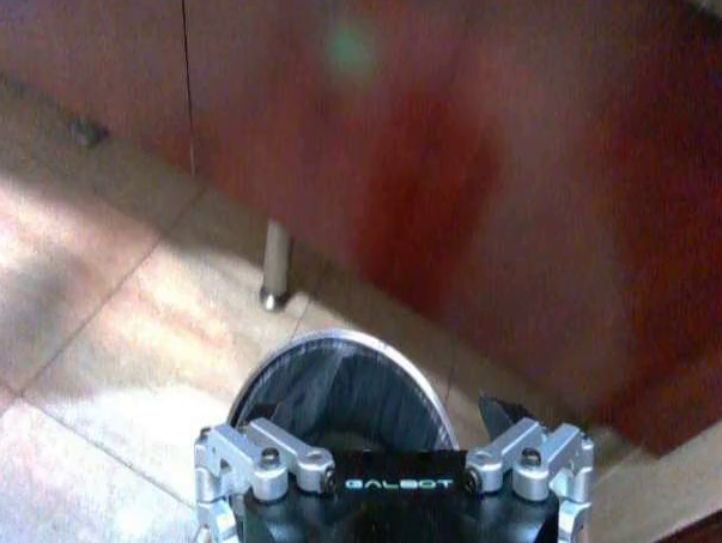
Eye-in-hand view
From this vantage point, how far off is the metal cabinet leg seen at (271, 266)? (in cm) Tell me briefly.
The camera is separated from the metal cabinet leg seen at (271, 266) by 71.6 centimetres.
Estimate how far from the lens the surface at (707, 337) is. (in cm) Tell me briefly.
The camera sees the surface at (707, 337) at a depth of 43.3 centimetres.
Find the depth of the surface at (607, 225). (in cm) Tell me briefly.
The range from the camera to the surface at (607, 225) is 41.8 centimetres.
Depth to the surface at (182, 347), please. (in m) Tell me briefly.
Along the camera's viewing axis, the surface at (182, 347) is 0.675 metres out.
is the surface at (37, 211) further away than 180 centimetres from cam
no
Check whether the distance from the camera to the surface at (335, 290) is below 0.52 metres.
no
